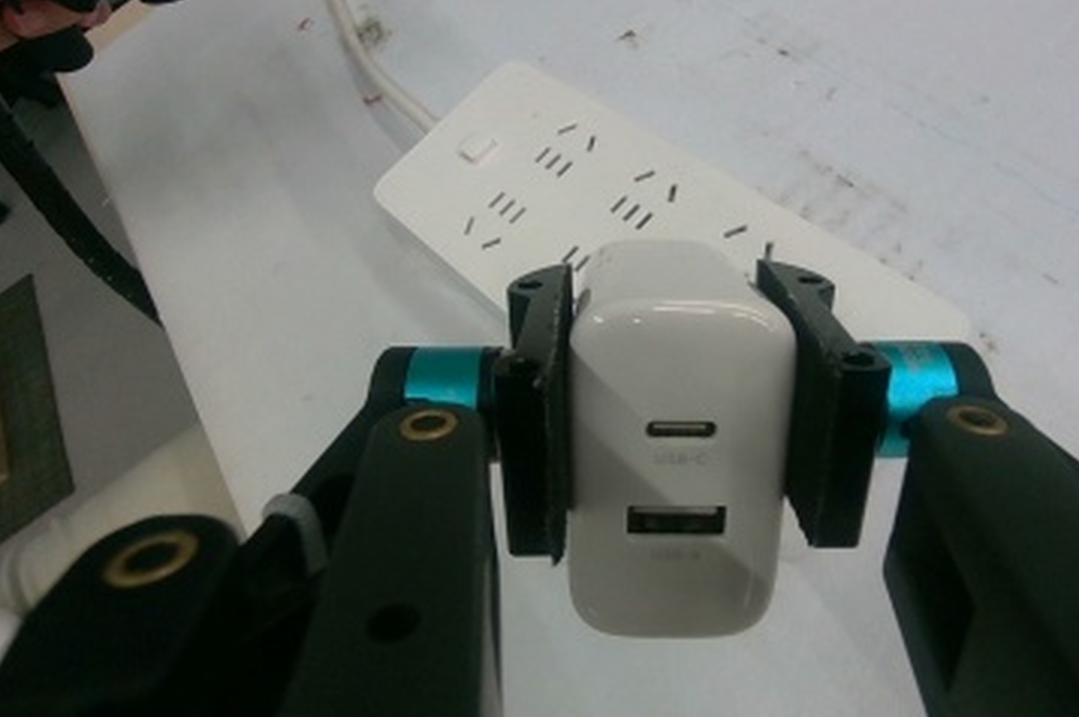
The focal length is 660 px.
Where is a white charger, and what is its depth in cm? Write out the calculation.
Location: (682, 447)
Opposite edges: (574, 437), (785, 443)
Apparent size = sqrt((785 - 574)^2 + (443 - 437)^2) = 211 px
True size: about 3.1 cm
Depth = focal length * true size / apparent size = 660 * 3.1 / 211 = 9.7 cm
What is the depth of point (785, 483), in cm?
10.0
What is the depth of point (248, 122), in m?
0.36
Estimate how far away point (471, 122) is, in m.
0.27
